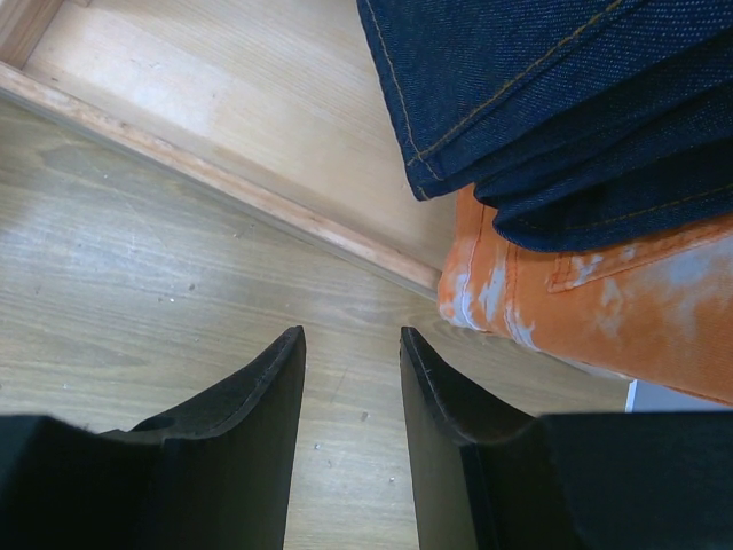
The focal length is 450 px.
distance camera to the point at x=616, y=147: 12.6 centimetres
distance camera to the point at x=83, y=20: 36.3 centimetres
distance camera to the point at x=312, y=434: 37.7 centimetres
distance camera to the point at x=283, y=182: 38.2 centimetres
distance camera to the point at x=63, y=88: 35.8 centimetres
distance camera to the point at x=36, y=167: 35.6 centimetres
